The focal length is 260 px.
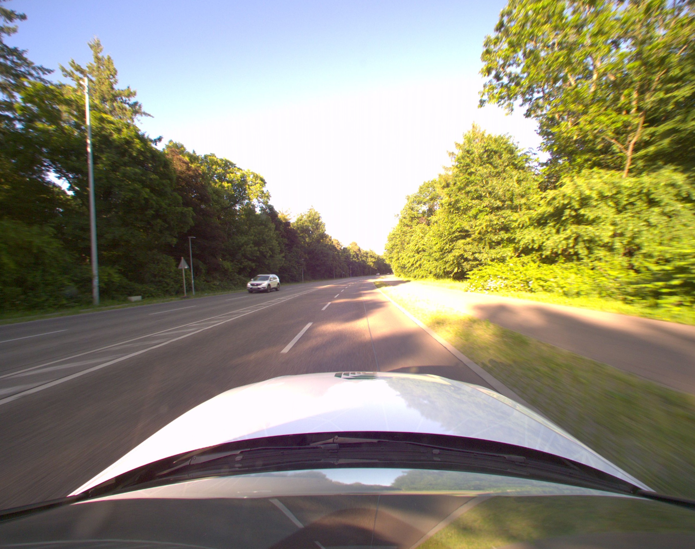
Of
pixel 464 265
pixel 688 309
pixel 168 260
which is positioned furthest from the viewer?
pixel 168 260

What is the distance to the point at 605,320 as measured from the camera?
272 inches

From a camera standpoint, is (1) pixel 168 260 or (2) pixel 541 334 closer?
(2) pixel 541 334

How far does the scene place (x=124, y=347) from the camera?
5602mm

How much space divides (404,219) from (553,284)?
4022cm

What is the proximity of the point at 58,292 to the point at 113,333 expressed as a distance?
38.8ft

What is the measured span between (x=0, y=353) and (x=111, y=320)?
413 centimetres

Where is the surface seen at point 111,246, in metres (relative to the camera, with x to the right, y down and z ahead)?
(-17.63, -1.91, 19.02)

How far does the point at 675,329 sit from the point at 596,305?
3018 mm

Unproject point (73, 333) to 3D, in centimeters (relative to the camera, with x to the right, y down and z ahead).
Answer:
(-779, 168, 727)

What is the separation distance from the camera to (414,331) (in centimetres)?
683

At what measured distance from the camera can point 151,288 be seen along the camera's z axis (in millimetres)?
20205

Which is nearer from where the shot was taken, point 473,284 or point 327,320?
point 327,320

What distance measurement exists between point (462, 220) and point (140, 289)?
2427cm

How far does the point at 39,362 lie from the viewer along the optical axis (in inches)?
187

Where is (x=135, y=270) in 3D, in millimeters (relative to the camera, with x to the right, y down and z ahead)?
(-18702, -248, 22394)

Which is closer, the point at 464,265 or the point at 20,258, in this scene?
the point at 20,258

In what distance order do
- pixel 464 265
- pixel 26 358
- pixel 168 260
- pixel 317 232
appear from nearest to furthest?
pixel 26 358
pixel 464 265
pixel 168 260
pixel 317 232

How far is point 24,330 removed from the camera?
783cm

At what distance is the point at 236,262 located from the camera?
1288 inches

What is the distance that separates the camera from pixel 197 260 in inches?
1096

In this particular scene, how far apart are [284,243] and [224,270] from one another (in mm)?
22842

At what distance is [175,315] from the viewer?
10.3 meters
